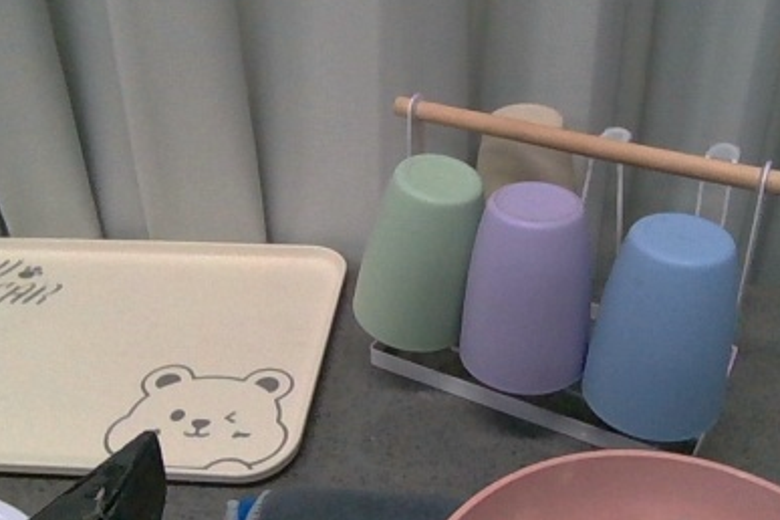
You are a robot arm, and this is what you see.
**Question:** How far is the cup rack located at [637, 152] in front of your fingers, counting only the gripper's forward direction? [cm] No need to be exact. Number only.
**Answer:** 37

**Question:** Left/right offset of the cup rack with respect to the end effector? [cm] No need to be exact. Number only. Positive means right.
**Answer:** +12

